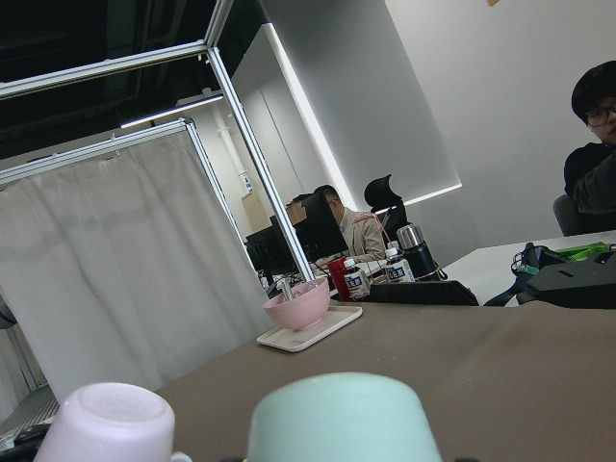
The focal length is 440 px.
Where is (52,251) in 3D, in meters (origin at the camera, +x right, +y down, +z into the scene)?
(-1.049, 0.091, 1.816)

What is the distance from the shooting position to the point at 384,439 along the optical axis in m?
0.120

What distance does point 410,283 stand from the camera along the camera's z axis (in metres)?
1.040

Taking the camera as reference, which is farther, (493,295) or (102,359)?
(102,359)

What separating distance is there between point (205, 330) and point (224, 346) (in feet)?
0.382

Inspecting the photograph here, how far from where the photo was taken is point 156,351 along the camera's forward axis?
1914 mm

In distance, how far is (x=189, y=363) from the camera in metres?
1.957

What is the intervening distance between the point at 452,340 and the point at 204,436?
459 mm

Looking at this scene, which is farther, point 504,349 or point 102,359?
point 102,359

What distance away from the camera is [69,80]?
1.358 metres

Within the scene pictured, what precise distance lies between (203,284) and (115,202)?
20.90 inches

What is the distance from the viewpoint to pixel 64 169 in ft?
6.234

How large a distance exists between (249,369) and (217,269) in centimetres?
105.9

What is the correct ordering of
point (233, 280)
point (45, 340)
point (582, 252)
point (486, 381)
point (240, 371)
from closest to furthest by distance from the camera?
point (486, 381) → point (240, 371) → point (582, 252) → point (45, 340) → point (233, 280)

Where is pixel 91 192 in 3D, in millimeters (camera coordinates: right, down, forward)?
(-942, -159, 1929)

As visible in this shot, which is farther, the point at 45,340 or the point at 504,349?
the point at 45,340

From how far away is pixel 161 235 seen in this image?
201.2cm

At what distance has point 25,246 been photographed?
5.835ft

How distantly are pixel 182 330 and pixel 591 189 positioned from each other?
1648mm

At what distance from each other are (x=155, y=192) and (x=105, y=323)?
0.613 meters

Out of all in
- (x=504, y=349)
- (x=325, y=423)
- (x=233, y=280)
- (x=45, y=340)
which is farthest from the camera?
(x=233, y=280)

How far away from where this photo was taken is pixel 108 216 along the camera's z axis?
1.940 meters

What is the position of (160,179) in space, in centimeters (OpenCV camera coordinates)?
(-69.0, -23.2, 206.3)
